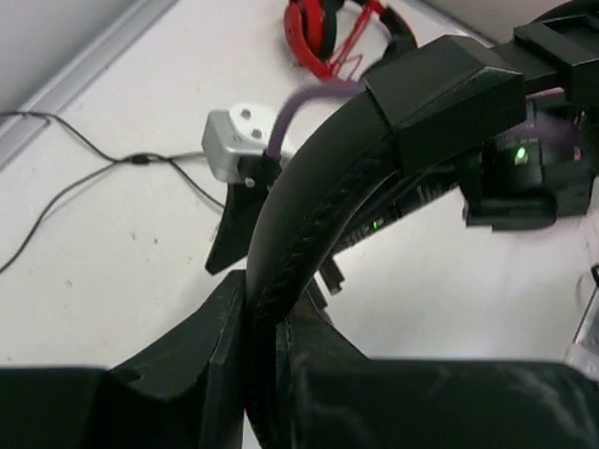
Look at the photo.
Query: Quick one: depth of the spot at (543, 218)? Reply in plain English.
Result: Close to 318 mm.
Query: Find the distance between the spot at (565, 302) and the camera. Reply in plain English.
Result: Roughly 641 mm.
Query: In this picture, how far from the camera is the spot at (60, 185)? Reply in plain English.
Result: I'd estimate 600 mm.
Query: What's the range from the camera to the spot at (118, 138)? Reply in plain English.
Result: Approximately 633 mm.
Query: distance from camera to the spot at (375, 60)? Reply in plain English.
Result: 719 mm or so.
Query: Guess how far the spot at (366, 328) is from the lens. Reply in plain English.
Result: Estimated at 593 mm.
